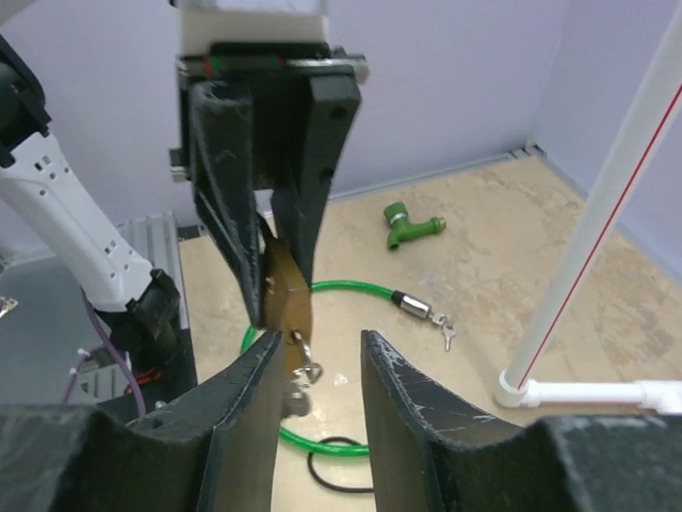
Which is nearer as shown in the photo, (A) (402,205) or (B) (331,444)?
(B) (331,444)

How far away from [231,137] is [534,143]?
931mm

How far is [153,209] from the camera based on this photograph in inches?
32.13

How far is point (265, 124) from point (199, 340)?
20.17 inches

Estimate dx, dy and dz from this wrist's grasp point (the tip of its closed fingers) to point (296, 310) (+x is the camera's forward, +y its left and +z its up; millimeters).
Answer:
(60, 14, 3)

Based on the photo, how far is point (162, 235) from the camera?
0.794m

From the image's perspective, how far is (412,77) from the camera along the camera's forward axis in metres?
0.802

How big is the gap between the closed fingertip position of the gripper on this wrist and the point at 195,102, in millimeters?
100

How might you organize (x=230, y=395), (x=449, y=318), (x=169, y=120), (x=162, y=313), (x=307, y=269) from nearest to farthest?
(x=230, y=395) → (x=307, y=269) → (x=162, y=313) → (x=449, y=318) → (x=169, y=120)

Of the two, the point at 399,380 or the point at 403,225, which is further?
the point at 403,225

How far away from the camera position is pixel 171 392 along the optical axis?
22.94 inches

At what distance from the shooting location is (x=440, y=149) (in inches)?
36.84

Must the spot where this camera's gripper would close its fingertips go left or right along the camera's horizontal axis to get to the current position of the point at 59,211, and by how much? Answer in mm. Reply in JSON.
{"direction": "left", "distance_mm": 257}

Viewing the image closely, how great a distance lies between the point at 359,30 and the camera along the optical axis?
2.344ft

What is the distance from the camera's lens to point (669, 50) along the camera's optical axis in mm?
255

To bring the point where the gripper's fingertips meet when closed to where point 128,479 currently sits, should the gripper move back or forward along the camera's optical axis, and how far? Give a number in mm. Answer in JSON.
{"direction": "back", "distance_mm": 111}

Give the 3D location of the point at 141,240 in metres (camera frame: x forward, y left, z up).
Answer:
(0.786, 0.345, 0.027)

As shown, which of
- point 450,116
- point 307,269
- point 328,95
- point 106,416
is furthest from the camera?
point 450,116

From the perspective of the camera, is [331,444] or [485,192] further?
[485,192]

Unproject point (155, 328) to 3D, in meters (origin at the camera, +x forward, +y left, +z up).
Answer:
(0.532, 0.218, -0.084)

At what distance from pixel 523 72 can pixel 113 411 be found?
87.8 cm

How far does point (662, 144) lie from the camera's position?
0.703m

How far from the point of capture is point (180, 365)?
1.998 feet

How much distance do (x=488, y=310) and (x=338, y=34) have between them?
1.547 ft

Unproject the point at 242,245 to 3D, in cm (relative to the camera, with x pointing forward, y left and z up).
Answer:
(21.5, 4.6, 0.5)

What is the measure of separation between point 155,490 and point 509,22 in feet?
2.971

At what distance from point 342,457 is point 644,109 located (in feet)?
1.459
